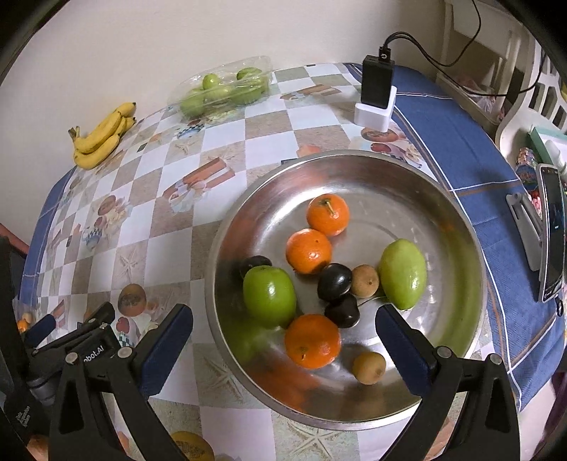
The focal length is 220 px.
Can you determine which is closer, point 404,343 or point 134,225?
point 404,343

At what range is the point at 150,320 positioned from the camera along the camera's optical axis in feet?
0.615

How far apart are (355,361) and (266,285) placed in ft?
0.292

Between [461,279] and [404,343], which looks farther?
[461,279]

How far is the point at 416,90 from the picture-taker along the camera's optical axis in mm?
287

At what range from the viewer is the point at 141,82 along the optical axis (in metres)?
0.324

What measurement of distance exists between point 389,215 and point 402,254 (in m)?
0.065

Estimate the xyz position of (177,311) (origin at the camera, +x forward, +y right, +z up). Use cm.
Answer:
(9.3, -5.1, -3.3)

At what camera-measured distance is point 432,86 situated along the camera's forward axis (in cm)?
29.6

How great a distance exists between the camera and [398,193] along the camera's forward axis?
7.50 inches

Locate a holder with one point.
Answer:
[550, 235]

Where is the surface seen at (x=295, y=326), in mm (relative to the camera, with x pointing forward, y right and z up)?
(139, 9, -55)

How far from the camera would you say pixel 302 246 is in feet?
0.532

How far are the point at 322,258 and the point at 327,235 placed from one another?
28 mm

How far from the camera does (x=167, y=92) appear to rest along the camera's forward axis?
1.221ft

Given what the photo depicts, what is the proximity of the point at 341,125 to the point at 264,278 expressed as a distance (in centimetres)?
23.8

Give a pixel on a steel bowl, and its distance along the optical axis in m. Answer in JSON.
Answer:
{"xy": [442, 220], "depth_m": 0.163}

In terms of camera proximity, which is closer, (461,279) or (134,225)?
(461,279)

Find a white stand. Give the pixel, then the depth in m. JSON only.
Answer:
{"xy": [372, 118], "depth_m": 0.234}

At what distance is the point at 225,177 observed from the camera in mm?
247
